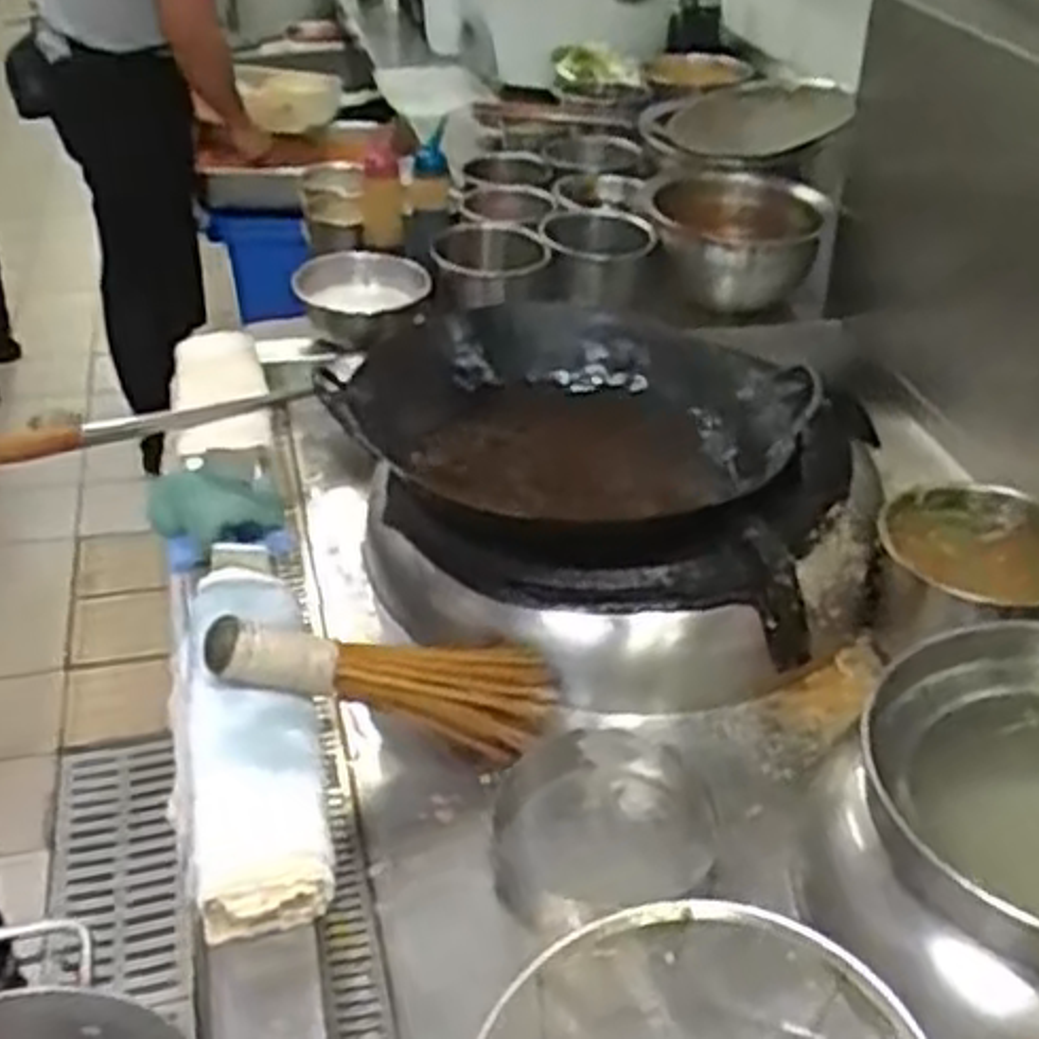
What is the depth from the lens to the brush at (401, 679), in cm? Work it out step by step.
Edges: (214, 621), (550, 719)
Real span across the line of sight ~ 29.2 cm
Apparent span = sqrt((550 - 214)**2 + (719 - 621)**2) = 350 px
Focal length ~ 1260 px
Depth = focal length * real span / apparent span = 1260 * 29.2 / 350 = 105.1 cm
